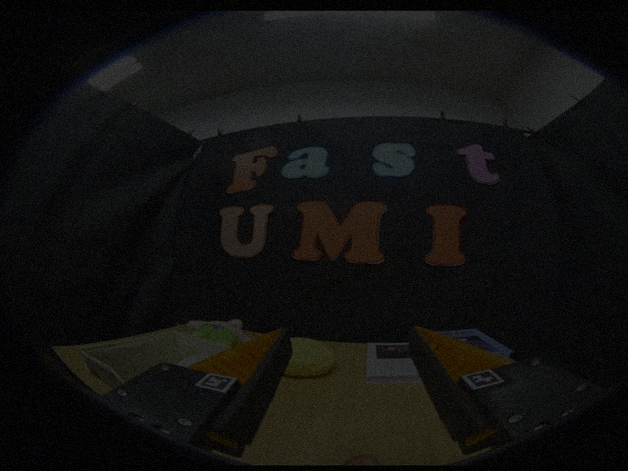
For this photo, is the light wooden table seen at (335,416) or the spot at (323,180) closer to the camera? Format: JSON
{"value": "light wooden table seen at (335,416)"}
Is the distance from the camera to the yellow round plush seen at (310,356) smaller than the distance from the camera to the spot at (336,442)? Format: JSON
{"value": false}
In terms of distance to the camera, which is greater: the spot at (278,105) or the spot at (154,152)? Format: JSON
{"value": "spot at (278,105)"}
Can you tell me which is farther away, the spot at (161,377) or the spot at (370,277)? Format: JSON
{"value": "spot at (370,277)"}
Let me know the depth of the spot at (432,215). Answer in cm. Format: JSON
{"value_cm": 69.0}
